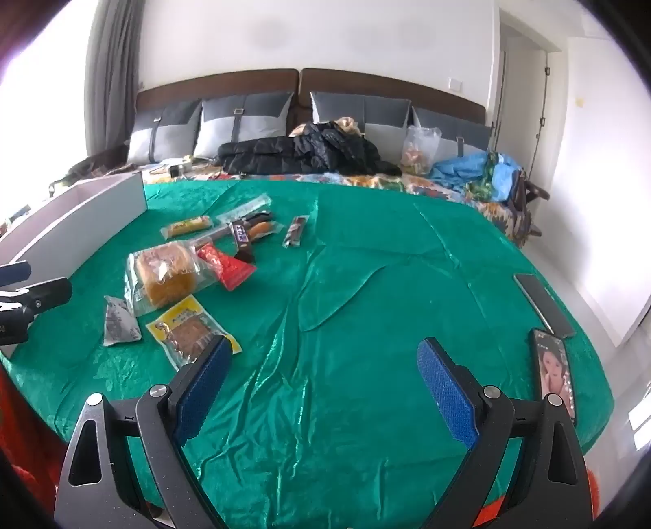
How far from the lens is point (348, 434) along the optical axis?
16.8cm

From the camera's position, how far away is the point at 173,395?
0.209 ft

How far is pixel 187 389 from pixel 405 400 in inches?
7.47

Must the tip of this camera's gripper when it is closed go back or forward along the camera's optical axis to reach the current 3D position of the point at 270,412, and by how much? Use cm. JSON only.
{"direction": "forward", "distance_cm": 5.0}

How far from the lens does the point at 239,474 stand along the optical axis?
131mm

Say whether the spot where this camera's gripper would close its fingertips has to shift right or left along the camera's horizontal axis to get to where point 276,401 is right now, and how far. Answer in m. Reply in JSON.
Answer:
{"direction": "left", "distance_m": 0.041}

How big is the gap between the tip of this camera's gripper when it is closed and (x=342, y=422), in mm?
102

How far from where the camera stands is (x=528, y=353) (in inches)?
9.00

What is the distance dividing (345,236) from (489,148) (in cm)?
152.7

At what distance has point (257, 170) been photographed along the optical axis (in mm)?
969

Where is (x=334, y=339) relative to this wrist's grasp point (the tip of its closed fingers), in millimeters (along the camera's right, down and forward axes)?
(10, 35, 120)

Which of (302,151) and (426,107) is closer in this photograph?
(302,151)

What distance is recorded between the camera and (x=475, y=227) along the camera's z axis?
525 millimetres

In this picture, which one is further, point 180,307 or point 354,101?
point 354,101

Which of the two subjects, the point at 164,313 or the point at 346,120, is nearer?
the point at 164,313

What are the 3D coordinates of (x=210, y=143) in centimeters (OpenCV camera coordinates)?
(-63.9, -71.3, 119.6)

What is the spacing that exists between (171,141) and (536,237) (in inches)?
88.16

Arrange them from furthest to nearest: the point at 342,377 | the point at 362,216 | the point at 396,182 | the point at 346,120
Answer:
the point at 346,120 → the point at 396,182 → the point at 362,216 → the point at 342,377

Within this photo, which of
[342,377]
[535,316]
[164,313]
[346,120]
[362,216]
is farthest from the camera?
[346,120]

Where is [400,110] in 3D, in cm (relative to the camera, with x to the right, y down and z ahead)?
(44.5, -91.1, 118.9)

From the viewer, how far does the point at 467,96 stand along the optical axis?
119.7cm

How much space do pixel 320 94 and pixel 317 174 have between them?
0.641m

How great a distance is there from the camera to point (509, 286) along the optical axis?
1.121ft

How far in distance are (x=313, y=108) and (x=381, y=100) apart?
1.306 ft

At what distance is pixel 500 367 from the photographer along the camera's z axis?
0.217 m

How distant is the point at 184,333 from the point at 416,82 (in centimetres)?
174.7

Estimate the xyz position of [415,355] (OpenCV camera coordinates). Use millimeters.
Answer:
(95, 89, 236)
